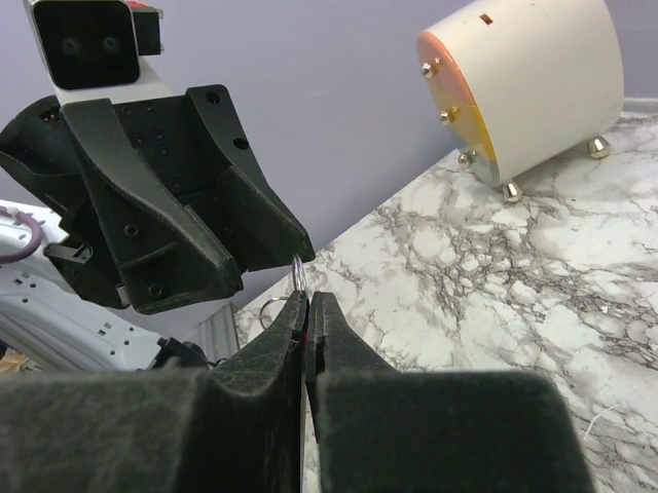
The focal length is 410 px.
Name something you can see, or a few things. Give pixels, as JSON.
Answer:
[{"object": "thin metal keyring", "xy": [298, 273]}]

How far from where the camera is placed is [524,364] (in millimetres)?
396

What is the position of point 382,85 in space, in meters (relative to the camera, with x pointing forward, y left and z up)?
(0.754, -0.097, 0.304)

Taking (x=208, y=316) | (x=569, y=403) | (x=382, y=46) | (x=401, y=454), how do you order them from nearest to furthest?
1. (x=401, y=454)
2. (x=569, y=403)
3. (x=382, y=46)
4. (x=208, y=316)

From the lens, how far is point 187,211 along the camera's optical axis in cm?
15.9

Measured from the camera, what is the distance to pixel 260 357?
0.086 m

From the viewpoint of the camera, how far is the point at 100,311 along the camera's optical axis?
1.553 feet

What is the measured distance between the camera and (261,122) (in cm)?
71.6

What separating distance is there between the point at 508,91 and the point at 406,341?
321 millimetres

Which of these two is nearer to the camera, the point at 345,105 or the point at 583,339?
the point at 583,339

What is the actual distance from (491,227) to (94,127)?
0.515 meters

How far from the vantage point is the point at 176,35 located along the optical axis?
63.1 cm

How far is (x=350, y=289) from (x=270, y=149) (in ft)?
0.974

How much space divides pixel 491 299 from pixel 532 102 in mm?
239

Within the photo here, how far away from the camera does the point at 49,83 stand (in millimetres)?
581

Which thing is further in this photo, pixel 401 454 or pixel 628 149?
pixel 628 149

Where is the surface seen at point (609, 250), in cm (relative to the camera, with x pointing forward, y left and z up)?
(43.9, -30.5, -0.2)

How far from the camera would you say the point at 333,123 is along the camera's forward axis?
75.5 cm
